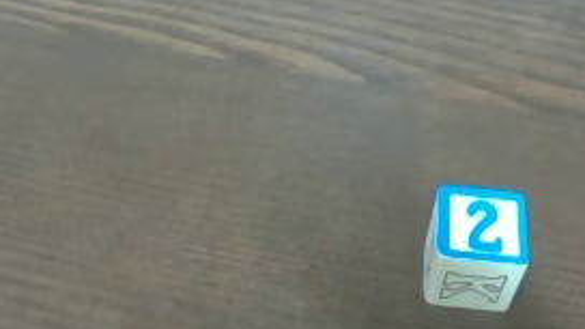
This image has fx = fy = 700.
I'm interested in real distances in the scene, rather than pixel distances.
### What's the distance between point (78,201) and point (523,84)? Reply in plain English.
Point (523,84) lies at a distance from point (78,201) of about 19.4 cm.

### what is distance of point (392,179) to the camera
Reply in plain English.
As far as I can tell, point (392,179) is 27.3 cm from the camera.

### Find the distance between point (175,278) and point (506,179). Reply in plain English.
From point (175,278) to point (506,179) it is 13.3 cm.

